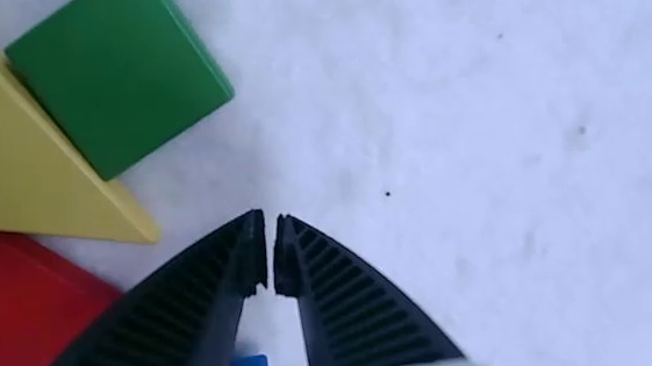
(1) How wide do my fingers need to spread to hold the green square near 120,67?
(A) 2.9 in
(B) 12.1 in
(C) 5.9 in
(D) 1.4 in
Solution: (D) 1.4 in
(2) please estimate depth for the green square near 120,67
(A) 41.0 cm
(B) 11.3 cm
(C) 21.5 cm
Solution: (B) 11.3 cm
